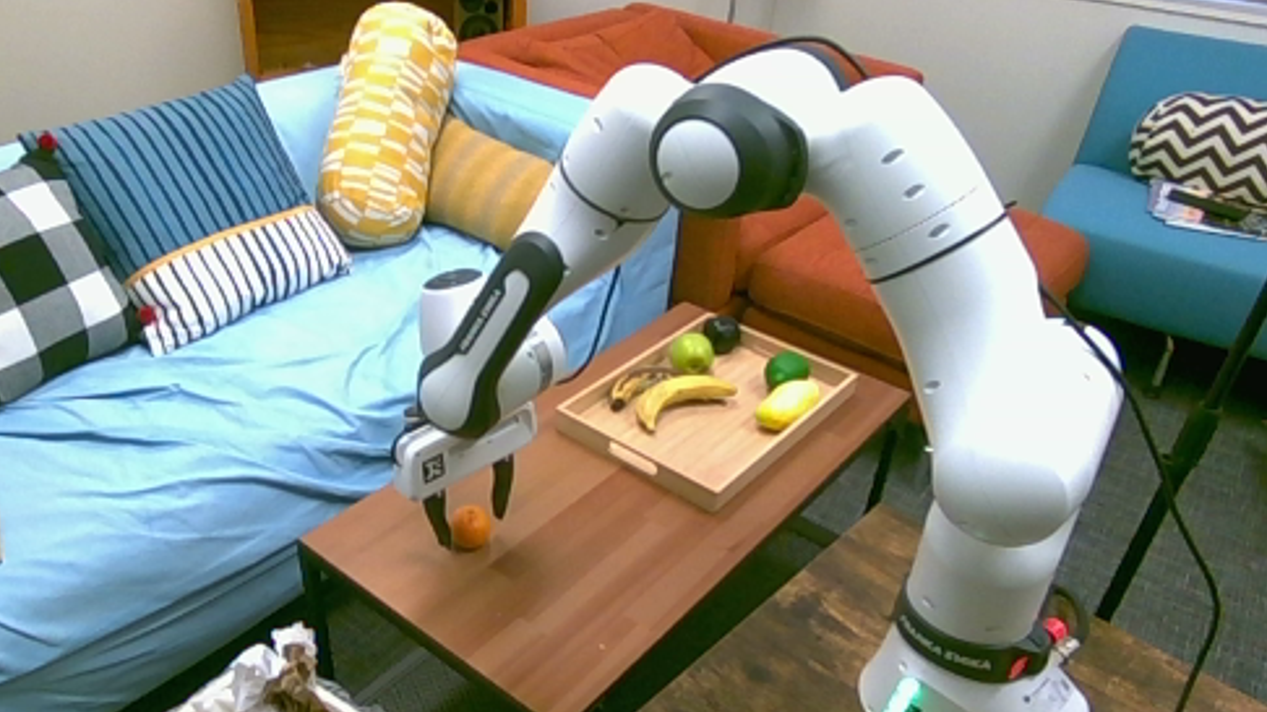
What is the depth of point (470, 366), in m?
1.030
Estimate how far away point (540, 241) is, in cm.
94.9
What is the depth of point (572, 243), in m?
0.948
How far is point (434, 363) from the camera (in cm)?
106.1
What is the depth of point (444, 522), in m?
1.273
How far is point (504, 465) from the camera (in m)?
1.308
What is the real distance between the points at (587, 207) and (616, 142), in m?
0.066
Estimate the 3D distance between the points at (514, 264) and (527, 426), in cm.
36.7
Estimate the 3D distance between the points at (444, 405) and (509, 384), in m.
0.070
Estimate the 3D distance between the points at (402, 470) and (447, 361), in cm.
20.7
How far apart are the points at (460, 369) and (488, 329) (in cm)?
5.7
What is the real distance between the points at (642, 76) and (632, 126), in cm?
4.3
